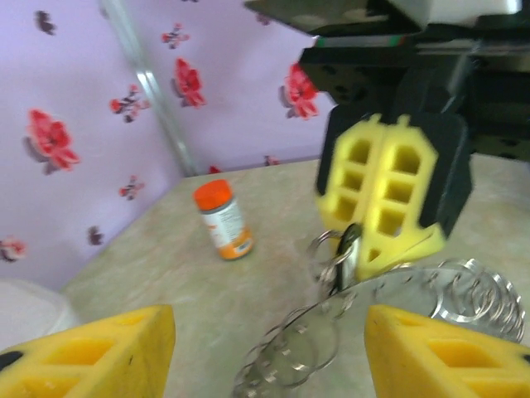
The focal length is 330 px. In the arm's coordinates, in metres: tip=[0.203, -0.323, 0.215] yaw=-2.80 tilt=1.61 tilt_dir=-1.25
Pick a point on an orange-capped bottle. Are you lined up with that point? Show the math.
Orange-capped bottle: at (222, 219)
Going straight down, the gripper lands: below the picture
Error right in the picture ≈ -0.108 m
Error up in the picture ≈ 0.307 m
Picture right, in the arm's axes = (cos(yaw), sin(yaw)) = (cos(-2.80), sin(-2.80)) = (-0.942, -0.335)
Picture up, in the arm's axes = (-sin(yaw), cos(yaw)) = (0.335, -0.942)
Move = error right × picture right + error up × picture up = -0.108 × (-0.942, -0.335) + 0.307 × (0.335, -0.942) = (0.205, -0.253) m
Goal = tip + move = (0.203, -0.323) + (0.205, -0.253) = (0.408, -0.576) m
Length of the move = √(0.205² + (-0.253)²) = 0.326 m
Lined up (within 0.02 m)? 0.326 ≥ 0.02, so no
